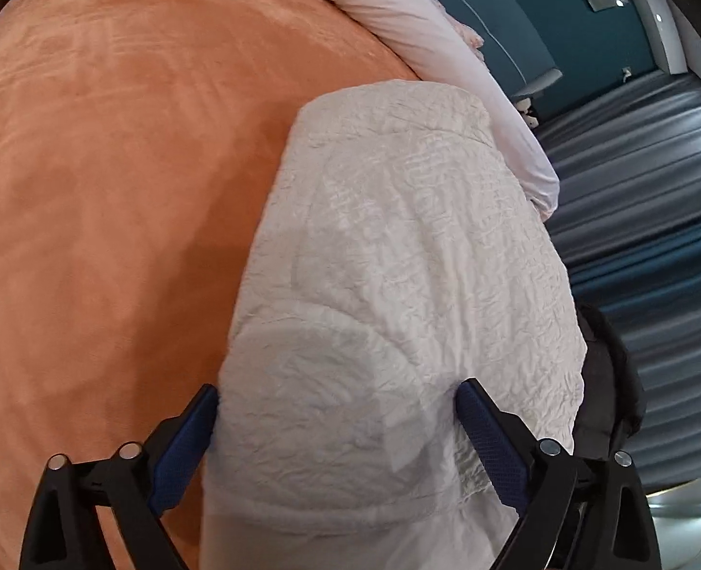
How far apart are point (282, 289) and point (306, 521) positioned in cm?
8.7

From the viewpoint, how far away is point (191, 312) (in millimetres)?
138

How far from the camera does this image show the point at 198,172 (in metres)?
0.160

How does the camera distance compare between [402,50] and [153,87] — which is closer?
[153,87]

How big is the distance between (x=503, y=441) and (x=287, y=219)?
124mm

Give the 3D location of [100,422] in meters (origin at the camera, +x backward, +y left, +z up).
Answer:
(-0.087, 0.111, -0.059)

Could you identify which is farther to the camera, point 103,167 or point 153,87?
point 153,87

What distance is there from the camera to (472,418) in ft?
0.310

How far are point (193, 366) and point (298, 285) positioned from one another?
0.232 feet

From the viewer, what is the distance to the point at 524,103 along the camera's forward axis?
4.500 feet

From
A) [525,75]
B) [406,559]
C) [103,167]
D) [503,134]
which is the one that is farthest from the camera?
[525,75]

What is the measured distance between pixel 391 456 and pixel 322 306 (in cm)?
5.9

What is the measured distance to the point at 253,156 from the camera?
0.636 feet

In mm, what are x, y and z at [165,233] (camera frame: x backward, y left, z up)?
(-138, 99, 29)

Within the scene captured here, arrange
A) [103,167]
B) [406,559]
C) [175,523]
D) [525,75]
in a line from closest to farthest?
[406,559] → [175,523] → [103,167] → [525,75]

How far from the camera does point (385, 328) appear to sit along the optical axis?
0.107m

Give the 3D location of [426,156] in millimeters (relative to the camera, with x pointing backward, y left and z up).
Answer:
(-154, -43, 72)

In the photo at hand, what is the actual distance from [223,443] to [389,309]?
0.259 feet

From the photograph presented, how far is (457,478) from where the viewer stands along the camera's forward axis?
93mm

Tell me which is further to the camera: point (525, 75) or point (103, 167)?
point (525, 75)

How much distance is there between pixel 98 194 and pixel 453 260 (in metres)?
0.185

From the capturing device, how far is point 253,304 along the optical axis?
0.378ft

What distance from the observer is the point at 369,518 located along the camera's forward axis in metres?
0.079
